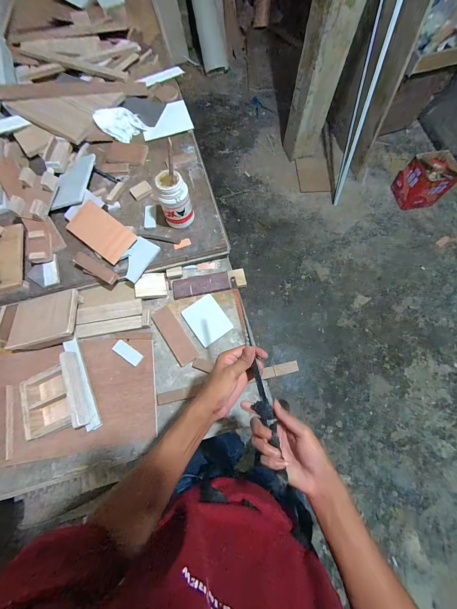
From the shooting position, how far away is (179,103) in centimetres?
80.2

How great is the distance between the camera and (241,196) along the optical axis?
5.717ft

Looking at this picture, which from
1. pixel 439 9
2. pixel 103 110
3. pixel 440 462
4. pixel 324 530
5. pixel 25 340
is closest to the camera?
pixel 324 530

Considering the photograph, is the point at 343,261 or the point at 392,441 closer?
the point at 392,441

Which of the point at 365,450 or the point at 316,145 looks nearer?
the point at 365,450

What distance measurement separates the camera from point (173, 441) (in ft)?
1.094

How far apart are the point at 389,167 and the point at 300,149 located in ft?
2.523

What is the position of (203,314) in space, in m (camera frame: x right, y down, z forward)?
(-0.068, 0.026, 0.624)

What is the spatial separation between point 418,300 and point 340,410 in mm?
866

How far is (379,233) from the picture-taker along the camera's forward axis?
1605mm

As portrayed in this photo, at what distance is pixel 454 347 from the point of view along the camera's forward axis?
1.353 metres

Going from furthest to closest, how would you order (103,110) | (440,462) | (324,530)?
(440,462), (103,110), (324,530)

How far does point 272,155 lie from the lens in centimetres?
186.0

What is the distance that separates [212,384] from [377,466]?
1.329 m

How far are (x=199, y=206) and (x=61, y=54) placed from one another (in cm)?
82.9

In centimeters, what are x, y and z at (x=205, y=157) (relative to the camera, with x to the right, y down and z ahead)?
(-18.0, -114.7, 182.7)

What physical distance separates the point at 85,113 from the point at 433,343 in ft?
6.358

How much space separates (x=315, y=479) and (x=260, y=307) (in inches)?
46.10

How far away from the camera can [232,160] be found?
1845 millimetres

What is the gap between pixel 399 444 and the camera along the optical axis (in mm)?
1205

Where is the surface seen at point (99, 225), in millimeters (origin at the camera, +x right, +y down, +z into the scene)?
(-343, -210, 623)

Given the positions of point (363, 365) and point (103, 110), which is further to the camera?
point (363, 365)

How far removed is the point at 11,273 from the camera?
58.0 cm
